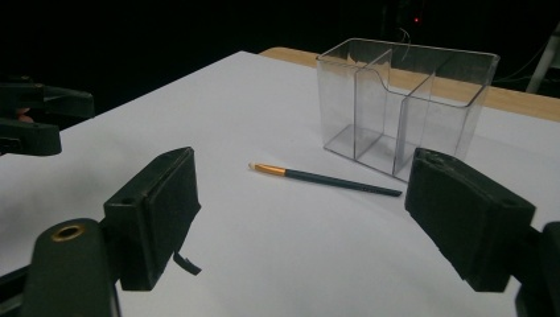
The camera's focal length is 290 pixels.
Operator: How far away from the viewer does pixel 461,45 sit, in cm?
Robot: The camera is 145.6cm from pixel 461,45.
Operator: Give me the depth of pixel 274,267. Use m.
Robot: 0.217m or so.
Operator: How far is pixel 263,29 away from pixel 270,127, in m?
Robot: approx 0.958m
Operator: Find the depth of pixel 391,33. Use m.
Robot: It's roughly 1.715m from the lens.
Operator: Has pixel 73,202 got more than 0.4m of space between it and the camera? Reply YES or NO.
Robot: NO
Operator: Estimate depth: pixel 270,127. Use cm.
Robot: The depth is 36.9cm.
